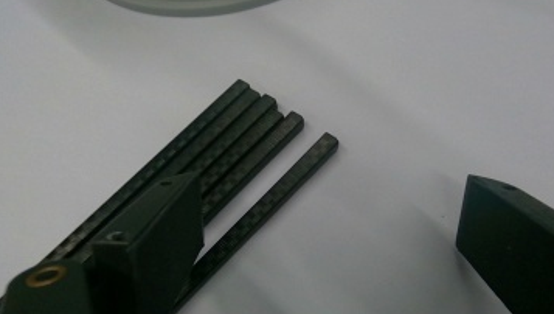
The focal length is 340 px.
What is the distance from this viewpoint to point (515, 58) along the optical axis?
13.5 cm

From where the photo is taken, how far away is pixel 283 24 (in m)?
0.155

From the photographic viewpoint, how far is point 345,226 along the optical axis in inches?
4.25

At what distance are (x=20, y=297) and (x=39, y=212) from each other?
0.258 feet

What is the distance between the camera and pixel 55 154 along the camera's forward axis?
0.432 ft

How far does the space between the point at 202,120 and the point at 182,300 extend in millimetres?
62

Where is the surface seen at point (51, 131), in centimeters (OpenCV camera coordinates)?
(-8.8, -1.0, 13.7)

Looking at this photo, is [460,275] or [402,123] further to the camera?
[402,123]

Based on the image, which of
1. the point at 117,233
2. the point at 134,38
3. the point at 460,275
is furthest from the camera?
the point at 134,38

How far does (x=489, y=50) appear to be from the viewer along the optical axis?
138 mm

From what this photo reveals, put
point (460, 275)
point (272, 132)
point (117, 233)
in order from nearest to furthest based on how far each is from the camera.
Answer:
point (117, 233), point (460, 275), point (272, 132)

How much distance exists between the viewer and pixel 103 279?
6.3 cm

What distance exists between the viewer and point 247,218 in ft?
0.360

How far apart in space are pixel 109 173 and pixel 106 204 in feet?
0.050

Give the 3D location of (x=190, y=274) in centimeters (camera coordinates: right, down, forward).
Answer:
(-2.6, 3.5, 10.2)

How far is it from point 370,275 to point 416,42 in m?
0.101

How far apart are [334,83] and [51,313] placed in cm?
11.5

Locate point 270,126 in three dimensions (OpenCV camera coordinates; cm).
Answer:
(-0.2, -1.1, 12.3)

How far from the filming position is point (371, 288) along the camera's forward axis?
98mm

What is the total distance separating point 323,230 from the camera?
0.354ft

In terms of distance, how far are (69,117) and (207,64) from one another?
2.31 inches

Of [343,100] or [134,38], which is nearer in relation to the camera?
[343,100]

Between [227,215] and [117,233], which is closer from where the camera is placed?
[117,233]
